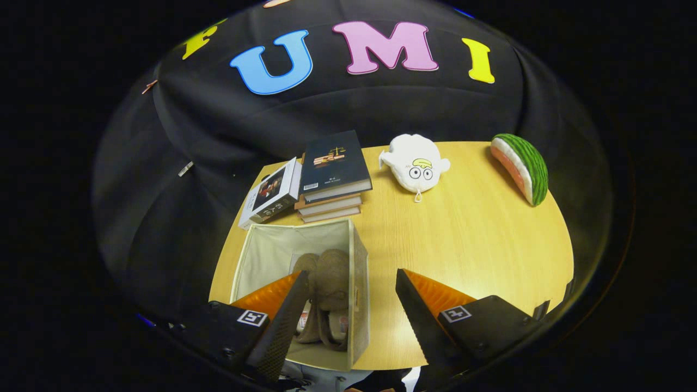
(1) In this picture, how far from the camera is point x=403, y=246?
Solution: 38.6 centimeters
(2) Say whether point x=432, y=297 is located less than 4 centimeters from the camera that shot this.
Solution: no
(3) What's the camera depth reading for point x=416, y=254?
Solution: 36.5 centimeters
(4) Say which is nearer to the lens: point x=205, y=188 or point x=414, y=87.
Solution: point x=414, y=87
(5) In terms of distance from the camera, by what margin does point x=232, y=218 exceed point x=217, y=136?
Solution: 24.7 centimeters
